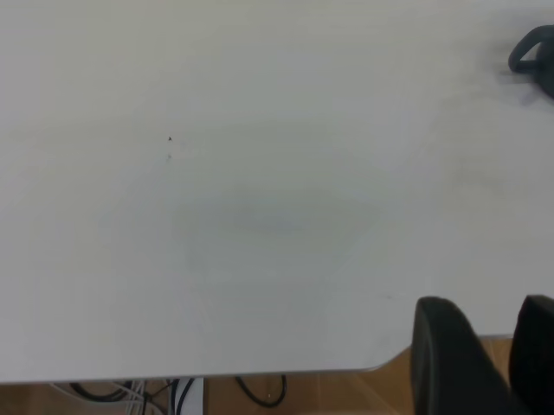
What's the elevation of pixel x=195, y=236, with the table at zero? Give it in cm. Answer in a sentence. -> It's 0.0 centimetres up.
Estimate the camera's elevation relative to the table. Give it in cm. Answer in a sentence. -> The camera is at 46.2 centimetres.
